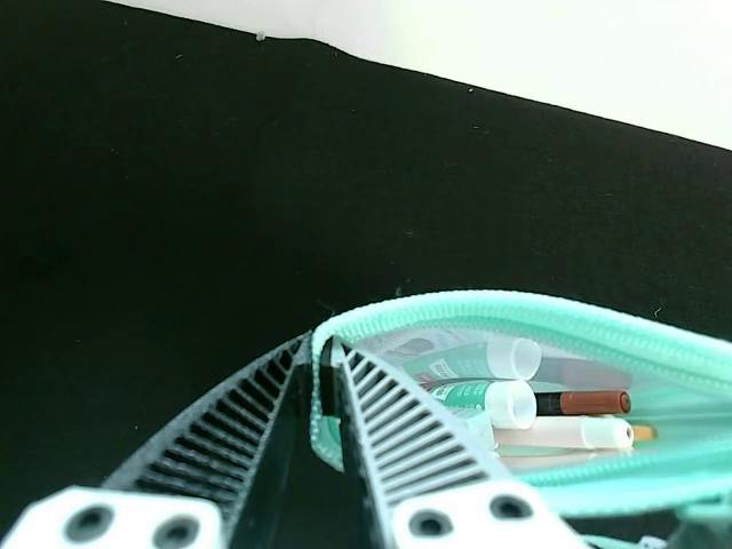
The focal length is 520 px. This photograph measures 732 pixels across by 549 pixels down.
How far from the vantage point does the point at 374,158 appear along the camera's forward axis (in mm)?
270

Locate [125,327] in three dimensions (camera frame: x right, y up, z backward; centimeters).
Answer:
(-10.7, -2.8, -24.6)

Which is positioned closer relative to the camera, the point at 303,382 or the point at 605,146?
the point at 303,382

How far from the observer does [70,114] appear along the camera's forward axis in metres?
0.256

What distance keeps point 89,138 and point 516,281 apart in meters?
0.225

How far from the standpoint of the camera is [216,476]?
0.088 meters

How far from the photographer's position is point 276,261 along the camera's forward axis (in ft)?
0.843

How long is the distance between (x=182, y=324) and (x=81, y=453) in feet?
0.234

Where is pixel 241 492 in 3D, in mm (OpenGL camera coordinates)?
(-18, -37, -86)

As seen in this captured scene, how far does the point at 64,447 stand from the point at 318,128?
19.3cm

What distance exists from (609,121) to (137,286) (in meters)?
0.261

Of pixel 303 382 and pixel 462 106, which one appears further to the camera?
pixel 462 106

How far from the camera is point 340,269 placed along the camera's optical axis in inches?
10.23

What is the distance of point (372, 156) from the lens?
0.887 feet

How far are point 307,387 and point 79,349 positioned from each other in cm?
16.0

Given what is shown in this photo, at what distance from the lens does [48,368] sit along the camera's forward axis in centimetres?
24.0

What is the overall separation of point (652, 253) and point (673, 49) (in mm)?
120

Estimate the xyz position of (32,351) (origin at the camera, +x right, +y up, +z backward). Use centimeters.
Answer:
(-14.8, -3.9, -24.0)

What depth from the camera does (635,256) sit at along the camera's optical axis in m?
0.278

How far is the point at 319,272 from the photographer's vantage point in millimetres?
258
